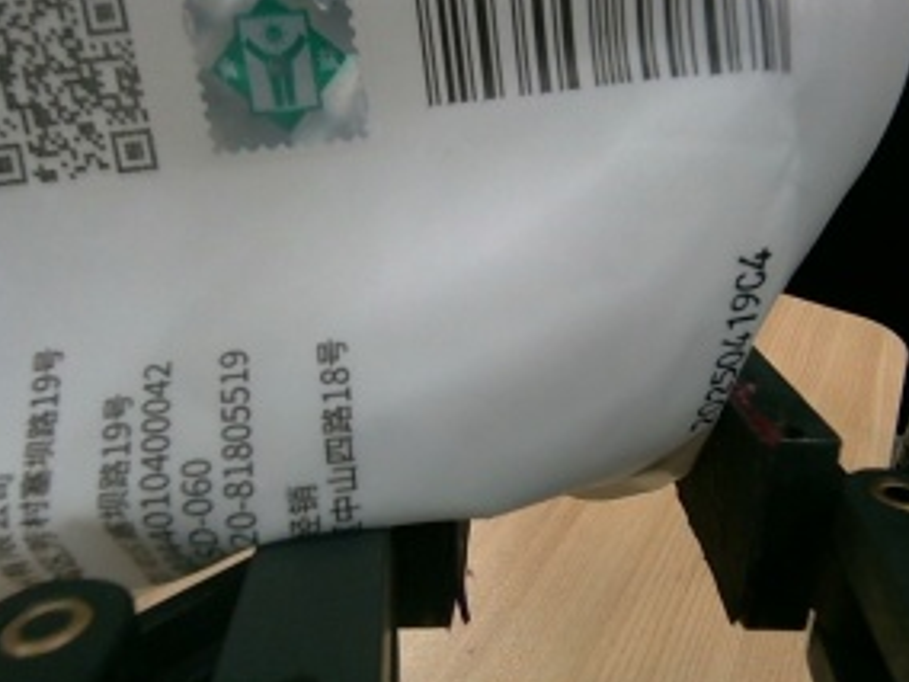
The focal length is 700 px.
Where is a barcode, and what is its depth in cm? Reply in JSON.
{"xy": [542, 27], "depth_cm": 6.0}
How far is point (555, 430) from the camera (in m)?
0.065
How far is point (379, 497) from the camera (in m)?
0.063
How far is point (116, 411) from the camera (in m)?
0.061
